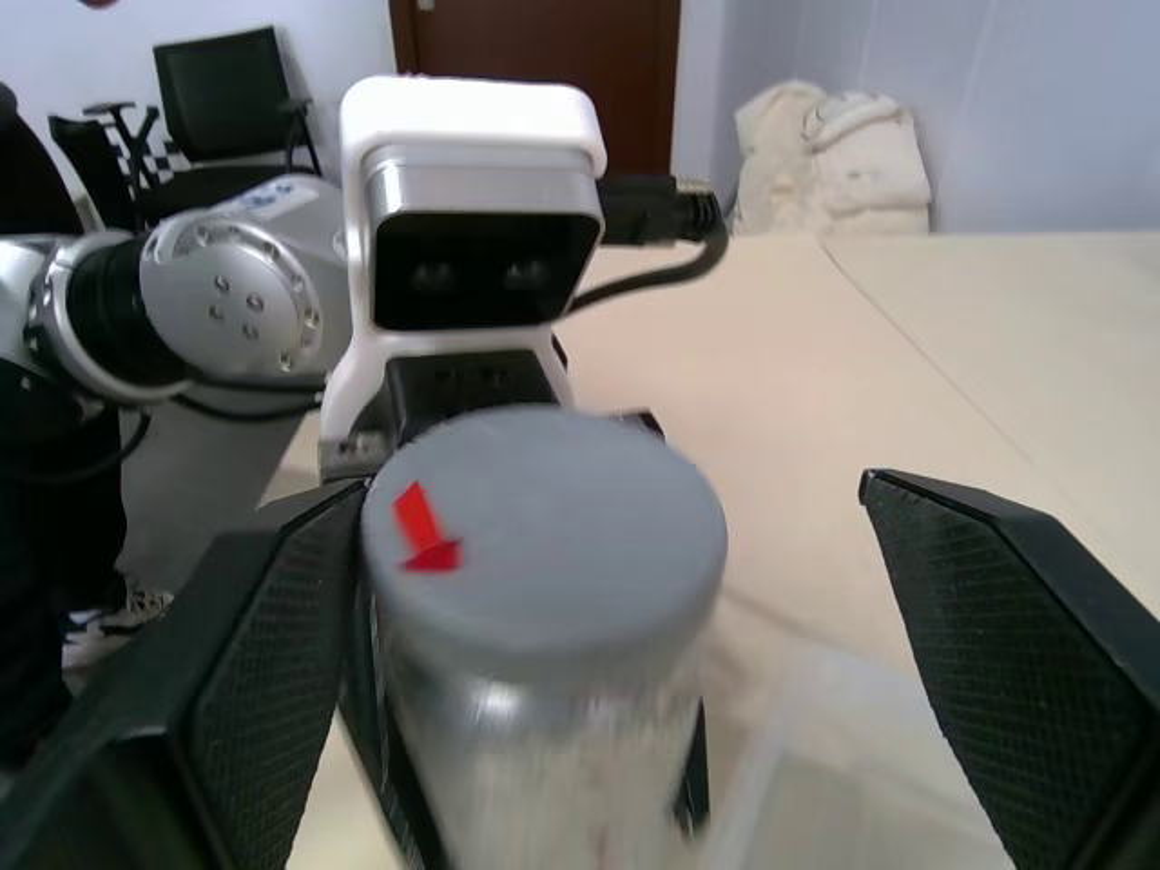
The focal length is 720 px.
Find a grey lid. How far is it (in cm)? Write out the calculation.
Location: (589, 530)
Endpoints: (363, 543), (725, 543)
Size in pixels = 725 − 363 = 362 px
Real size ≈ 4.5 cm
Distance from the camera = focal length × real size ÷ size in pixels = 720 × 4.5 ÷ 362 = 9.0 cm
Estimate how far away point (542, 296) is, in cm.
14.7
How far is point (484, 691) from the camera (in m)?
0.08
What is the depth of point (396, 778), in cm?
10.4
